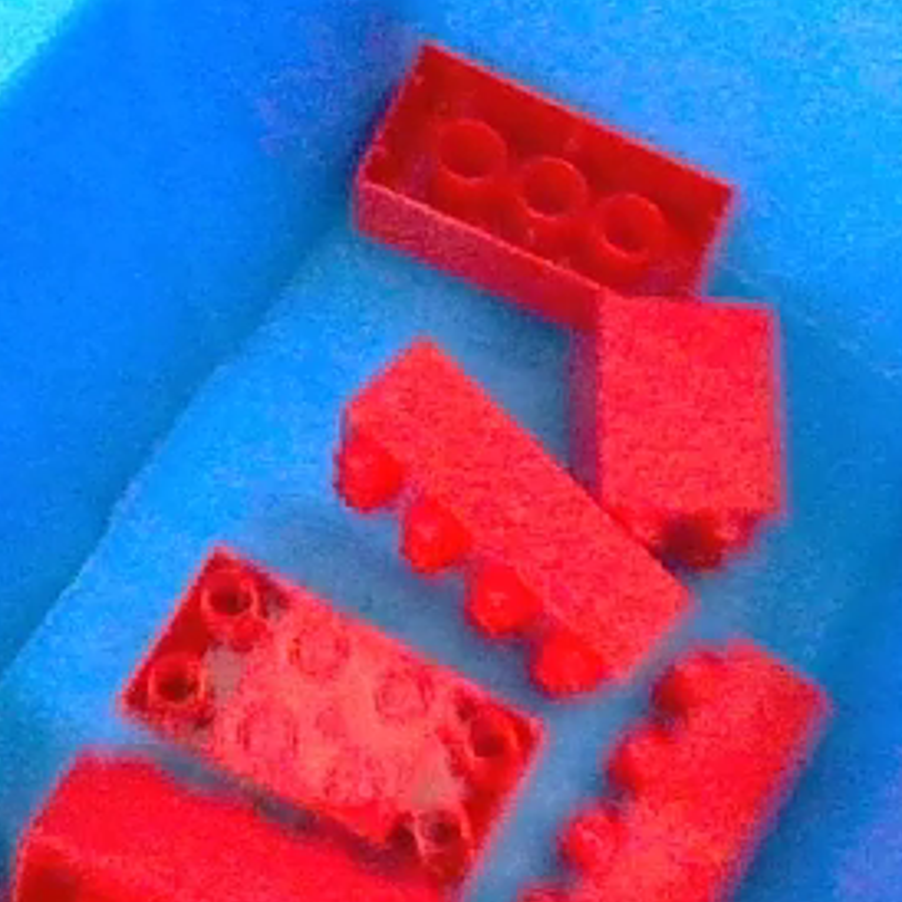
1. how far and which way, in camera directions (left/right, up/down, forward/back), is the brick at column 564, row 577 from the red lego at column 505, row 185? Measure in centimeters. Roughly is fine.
Right 1 cm, down 7 cm and back 2 cm.
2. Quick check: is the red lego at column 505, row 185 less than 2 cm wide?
No.
